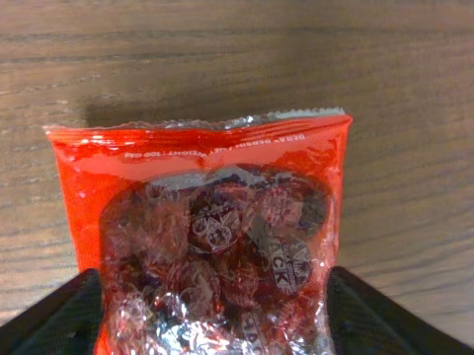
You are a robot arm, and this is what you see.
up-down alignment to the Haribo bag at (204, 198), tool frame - 2 cm up
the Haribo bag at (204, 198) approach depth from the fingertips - 2 cm
